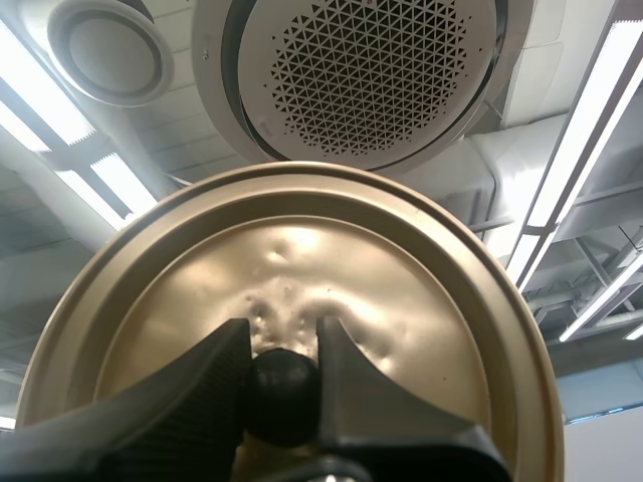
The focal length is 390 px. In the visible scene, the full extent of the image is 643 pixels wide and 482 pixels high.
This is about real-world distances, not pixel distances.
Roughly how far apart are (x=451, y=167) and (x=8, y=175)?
2816mm

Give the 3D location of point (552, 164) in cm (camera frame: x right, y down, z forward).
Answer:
(98.9, -33.6, 171.7)

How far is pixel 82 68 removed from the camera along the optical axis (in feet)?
3.74

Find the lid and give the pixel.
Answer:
(342, 265)

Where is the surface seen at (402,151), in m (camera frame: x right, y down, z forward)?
(0.277, -0.335, 1.472)

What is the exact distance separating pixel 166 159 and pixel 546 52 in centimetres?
223.1

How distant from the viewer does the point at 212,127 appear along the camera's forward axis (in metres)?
2.44

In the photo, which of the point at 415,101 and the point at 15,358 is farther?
the point at 15,358

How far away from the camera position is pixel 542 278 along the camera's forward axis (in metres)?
4.02

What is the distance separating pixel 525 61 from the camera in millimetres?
1775

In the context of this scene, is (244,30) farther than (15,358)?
No

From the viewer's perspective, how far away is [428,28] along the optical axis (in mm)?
1082

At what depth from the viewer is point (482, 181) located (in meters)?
1.98

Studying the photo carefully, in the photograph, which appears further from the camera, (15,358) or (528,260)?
(15,358)

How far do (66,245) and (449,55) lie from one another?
2.40 meters

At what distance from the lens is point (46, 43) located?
1.07 meters

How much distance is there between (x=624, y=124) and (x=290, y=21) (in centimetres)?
163.0

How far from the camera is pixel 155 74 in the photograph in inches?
47.22
